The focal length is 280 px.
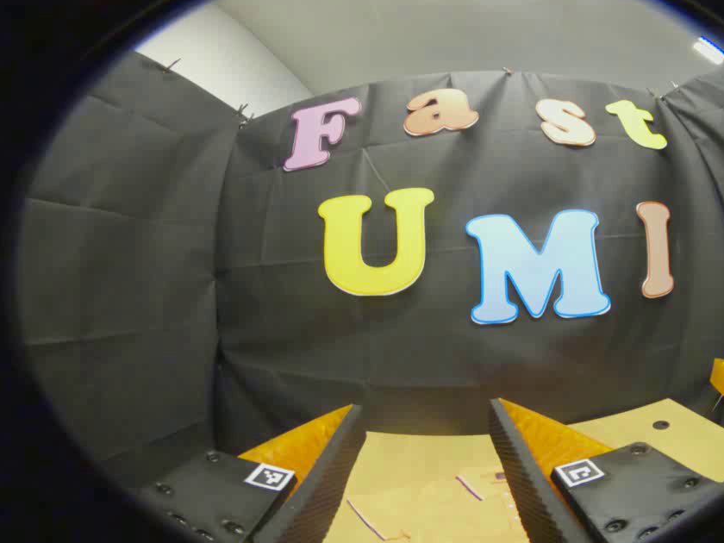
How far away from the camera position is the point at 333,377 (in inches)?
30.45

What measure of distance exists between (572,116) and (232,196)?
145.1cm

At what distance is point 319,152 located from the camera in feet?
3.420

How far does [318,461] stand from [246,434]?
1.143m

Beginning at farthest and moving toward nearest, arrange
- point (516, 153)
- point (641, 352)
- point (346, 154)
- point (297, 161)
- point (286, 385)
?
point (297, 161), point (346, 154), point (286, 385), point (516, 153), point (641, 352)

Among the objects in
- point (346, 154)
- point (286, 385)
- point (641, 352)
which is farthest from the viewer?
point (346, 154)

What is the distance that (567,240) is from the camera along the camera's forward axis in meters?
0.590

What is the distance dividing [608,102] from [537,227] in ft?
2.729

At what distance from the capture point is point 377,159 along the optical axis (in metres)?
0.911

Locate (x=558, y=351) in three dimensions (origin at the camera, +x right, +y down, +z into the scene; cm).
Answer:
(49.7, 23.9, 55.3)

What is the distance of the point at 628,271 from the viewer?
0.497 meters

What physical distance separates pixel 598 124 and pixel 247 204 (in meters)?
1.436

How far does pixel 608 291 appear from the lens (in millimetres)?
519

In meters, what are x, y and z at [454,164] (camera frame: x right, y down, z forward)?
(0.283, -0.401, 0.796)

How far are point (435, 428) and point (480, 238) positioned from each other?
0.628 meters

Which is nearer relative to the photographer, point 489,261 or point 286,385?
point 489,261

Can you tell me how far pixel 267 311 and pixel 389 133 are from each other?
33.48 inches

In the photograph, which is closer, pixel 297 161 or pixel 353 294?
pixel 353 294

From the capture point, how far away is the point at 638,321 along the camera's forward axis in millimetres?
462

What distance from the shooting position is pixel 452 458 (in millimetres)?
493

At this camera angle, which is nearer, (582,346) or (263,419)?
(582,346)

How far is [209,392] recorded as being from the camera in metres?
0.856

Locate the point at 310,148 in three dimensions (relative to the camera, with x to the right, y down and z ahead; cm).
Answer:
(-24.6, -58.8, 106.6)
